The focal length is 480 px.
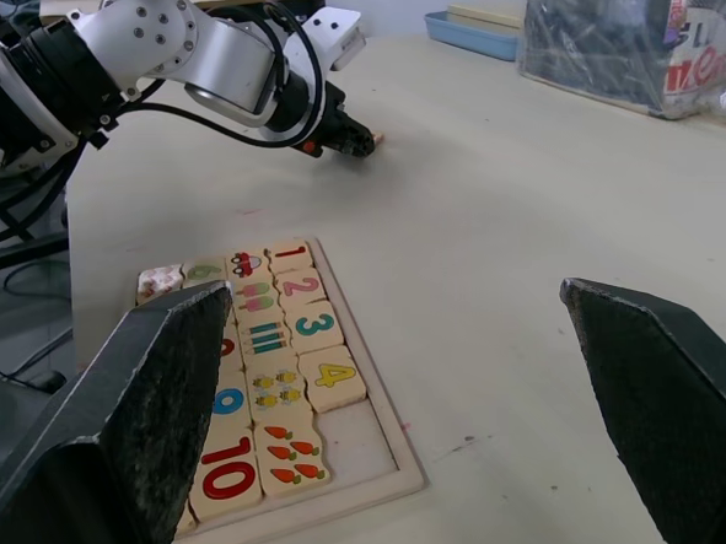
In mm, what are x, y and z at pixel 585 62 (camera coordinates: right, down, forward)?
(258, -244, 552)

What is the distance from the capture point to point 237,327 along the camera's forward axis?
26.9cm

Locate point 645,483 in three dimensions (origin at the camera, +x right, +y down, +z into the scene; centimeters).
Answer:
(4.5, 3.4, 7.7)

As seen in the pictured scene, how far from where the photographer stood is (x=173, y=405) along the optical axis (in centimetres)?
7.2

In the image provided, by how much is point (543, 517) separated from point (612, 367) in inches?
5.13

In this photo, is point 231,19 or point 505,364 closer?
point 505,364

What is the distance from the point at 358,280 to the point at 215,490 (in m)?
0.150

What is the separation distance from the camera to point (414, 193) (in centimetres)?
39.3

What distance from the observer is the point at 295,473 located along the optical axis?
19.9cm

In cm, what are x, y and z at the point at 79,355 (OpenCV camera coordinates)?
(-15.9, 4.7, 26.2)

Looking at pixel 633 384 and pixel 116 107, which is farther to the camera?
pixel 116 107

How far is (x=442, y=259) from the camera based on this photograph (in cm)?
32.0

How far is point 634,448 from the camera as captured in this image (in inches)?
3.12

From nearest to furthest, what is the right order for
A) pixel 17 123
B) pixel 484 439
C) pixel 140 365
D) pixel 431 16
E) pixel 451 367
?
pixel 140 365 < pixel 484 439 < pixel 451 367 < pixel 17 123 < pixel 431 16

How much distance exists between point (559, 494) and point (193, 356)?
173 millimetres

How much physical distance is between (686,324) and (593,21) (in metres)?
0.578

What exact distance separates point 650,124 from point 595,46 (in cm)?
11.6

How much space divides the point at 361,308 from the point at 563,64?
47.1cm

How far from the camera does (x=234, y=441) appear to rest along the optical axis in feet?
0.692

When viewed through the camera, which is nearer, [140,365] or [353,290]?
[140,365]

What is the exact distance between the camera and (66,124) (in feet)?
0.946

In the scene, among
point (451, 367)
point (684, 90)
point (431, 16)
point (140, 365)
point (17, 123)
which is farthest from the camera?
point (431, 16)

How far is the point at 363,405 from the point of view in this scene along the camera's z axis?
0.229m
